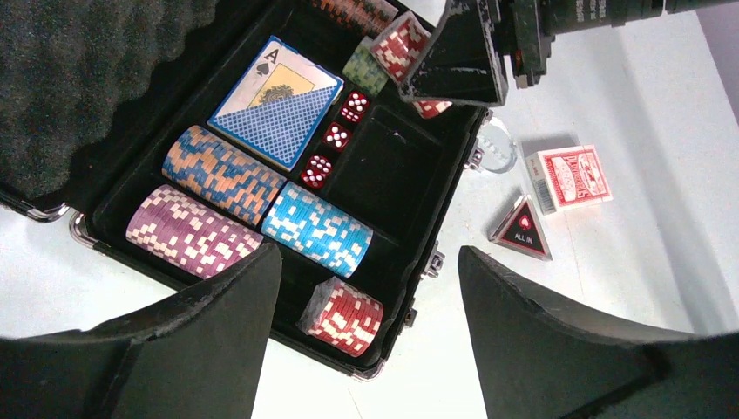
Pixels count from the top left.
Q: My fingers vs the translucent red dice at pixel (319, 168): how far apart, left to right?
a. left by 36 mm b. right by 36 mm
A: a. left by 36 mm
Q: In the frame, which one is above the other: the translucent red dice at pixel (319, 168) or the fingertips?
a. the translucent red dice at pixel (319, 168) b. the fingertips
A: a. the translucent red dice at pixel (319, 168)
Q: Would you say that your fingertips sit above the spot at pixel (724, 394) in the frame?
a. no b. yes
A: b. yes
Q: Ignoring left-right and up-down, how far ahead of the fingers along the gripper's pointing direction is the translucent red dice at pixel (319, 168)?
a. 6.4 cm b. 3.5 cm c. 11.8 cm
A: c. 11.8 cm
